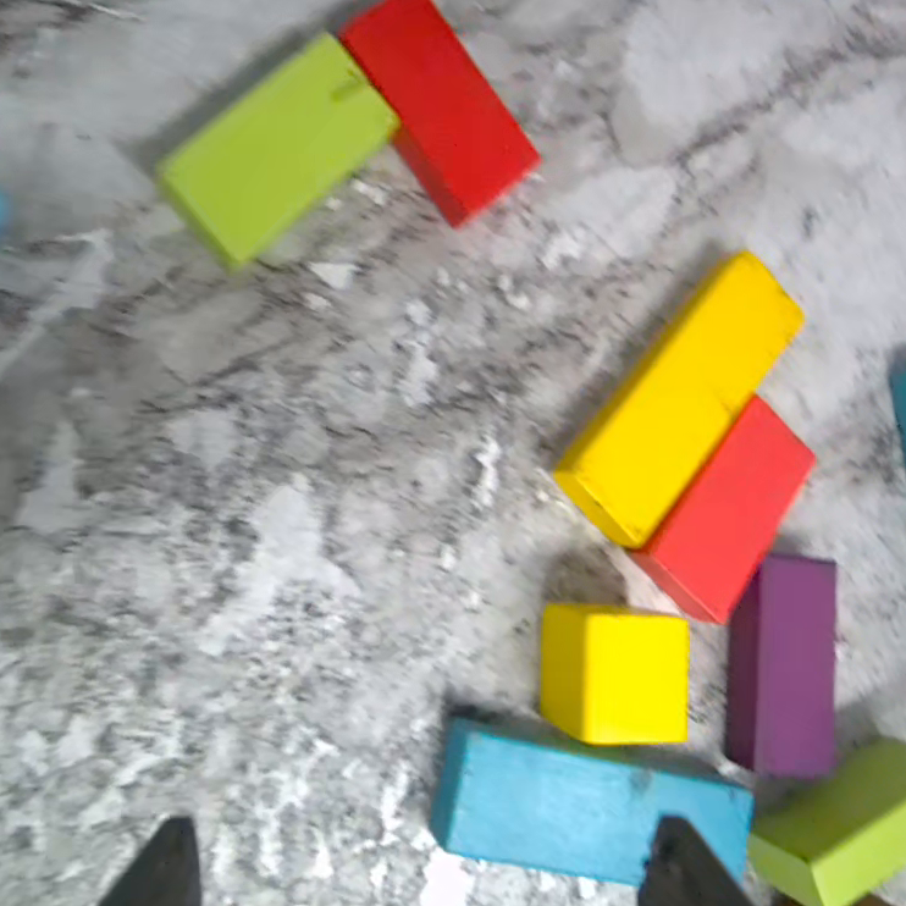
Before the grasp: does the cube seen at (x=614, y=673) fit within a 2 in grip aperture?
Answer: Yes.
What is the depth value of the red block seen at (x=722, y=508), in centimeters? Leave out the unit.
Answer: 23.4
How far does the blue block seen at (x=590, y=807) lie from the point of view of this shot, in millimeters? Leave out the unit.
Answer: 214
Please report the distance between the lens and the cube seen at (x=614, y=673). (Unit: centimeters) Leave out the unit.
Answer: 20.4
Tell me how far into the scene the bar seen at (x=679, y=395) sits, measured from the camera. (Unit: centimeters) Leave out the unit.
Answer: 23.3
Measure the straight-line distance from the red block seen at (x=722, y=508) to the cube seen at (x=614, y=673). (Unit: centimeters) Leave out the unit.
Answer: 5.9
